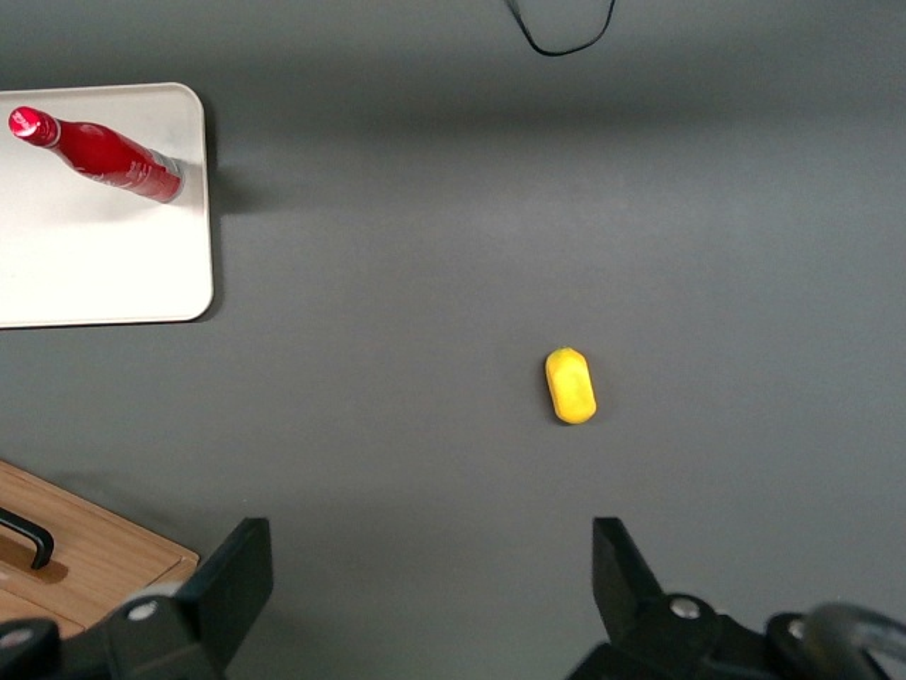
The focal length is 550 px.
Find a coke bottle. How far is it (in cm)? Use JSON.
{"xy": [99, 149], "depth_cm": 48.6}
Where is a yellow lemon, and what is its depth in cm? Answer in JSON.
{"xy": [571, 386], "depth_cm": 57.2}
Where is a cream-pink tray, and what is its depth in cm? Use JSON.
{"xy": [85, 255], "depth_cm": 62.7}
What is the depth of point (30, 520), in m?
0.521
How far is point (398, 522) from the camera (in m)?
0.631
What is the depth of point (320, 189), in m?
0.617
